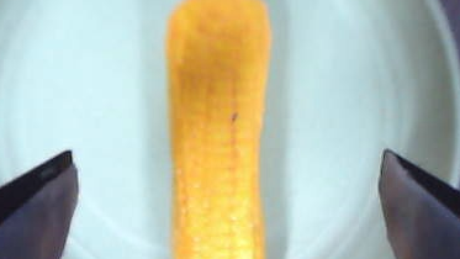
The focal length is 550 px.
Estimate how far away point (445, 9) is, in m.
0.239
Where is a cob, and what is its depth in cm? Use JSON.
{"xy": [218, 152], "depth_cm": 19.2}
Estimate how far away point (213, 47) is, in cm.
19.5
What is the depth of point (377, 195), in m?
0.120
